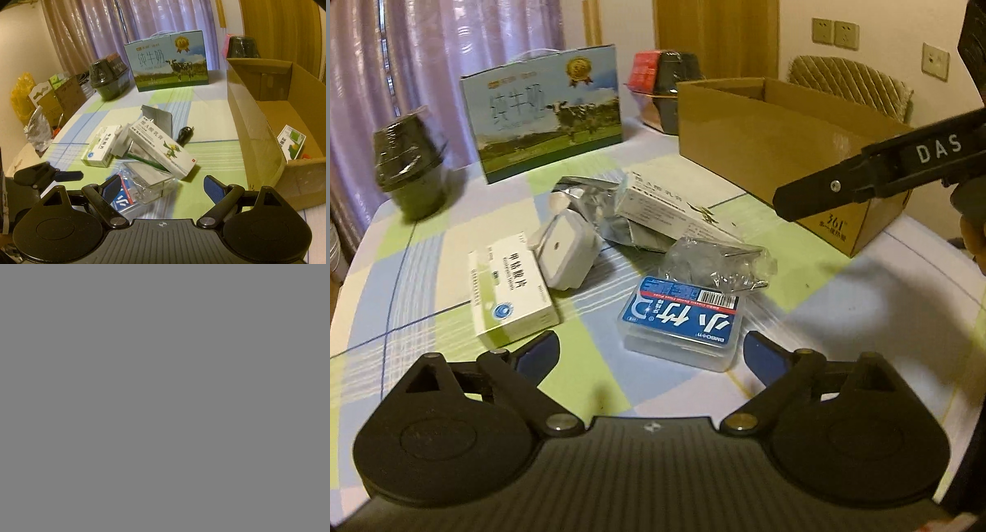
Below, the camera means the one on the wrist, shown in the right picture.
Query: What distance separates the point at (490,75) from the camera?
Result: Looks like 36.9 cm.
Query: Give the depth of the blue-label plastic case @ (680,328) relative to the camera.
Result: The camera is 19.6 cm from the blue-label plastic case @ (680,328).
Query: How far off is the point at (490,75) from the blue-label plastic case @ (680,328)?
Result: That's roughly 47.3 cm.
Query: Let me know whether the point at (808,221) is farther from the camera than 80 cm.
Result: no
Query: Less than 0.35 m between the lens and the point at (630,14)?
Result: no
